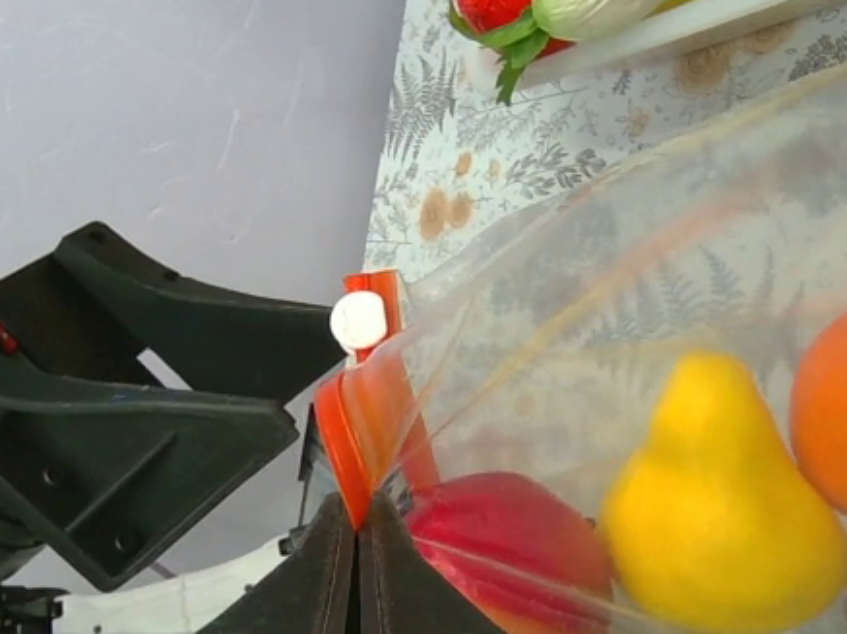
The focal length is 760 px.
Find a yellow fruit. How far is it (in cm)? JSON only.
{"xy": [725, 545], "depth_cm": 22.7}
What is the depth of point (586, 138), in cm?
51.8
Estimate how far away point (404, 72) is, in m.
0.74
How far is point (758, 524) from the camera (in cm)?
22.7
